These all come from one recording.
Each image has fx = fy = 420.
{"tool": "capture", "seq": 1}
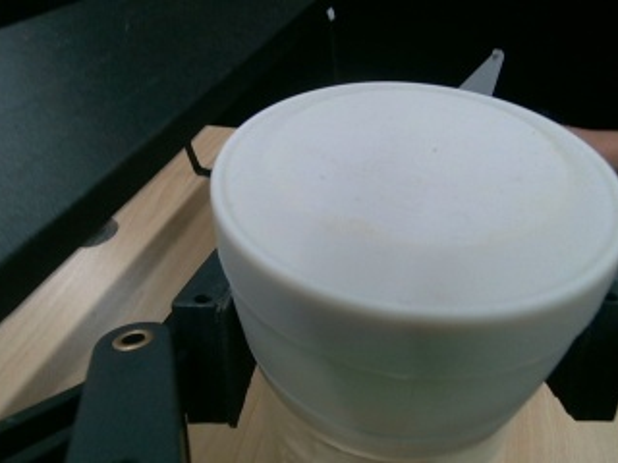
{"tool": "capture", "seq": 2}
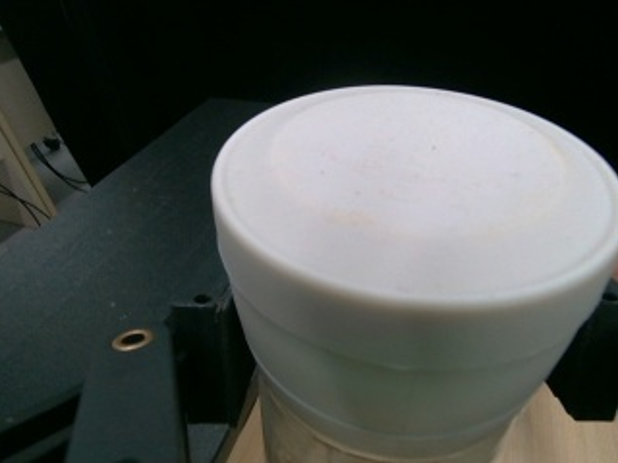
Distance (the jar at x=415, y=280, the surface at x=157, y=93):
53.7 in
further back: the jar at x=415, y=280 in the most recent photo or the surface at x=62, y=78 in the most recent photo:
The surface at x=62, y=78 in the most recent photo
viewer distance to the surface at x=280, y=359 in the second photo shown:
2.7 in
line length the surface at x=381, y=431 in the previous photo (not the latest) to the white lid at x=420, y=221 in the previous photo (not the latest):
1.3 in
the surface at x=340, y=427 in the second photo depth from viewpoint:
2.8 in
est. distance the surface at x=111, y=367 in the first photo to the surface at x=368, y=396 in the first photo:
1.5 in
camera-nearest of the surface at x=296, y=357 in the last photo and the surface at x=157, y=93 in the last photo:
The surface at x=296, y=357 in the last photo
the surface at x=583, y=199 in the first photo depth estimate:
2.4 in
